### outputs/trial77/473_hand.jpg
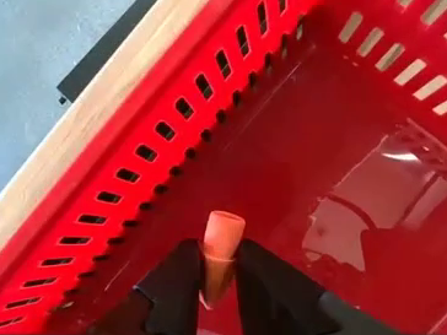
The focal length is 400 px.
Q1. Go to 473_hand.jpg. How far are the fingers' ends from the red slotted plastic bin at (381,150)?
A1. 6.1 centimeters

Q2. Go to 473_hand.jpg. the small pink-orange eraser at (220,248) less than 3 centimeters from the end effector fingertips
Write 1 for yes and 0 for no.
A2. 1

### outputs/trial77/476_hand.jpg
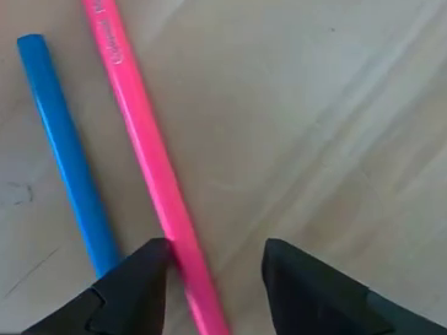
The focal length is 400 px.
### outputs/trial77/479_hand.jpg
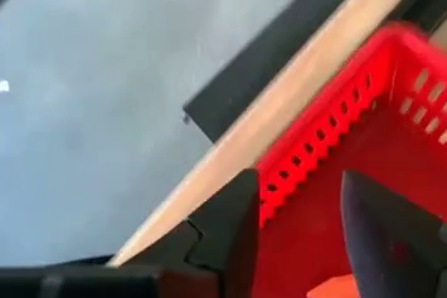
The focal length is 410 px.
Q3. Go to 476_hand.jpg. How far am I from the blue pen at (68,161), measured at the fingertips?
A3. 5.0 centimeters

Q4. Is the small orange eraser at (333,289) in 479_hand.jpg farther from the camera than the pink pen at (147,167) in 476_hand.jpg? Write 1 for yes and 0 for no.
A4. 1

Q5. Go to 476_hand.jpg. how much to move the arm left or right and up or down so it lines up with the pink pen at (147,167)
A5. 2.1 centimeters left; 2.4 centimeters up

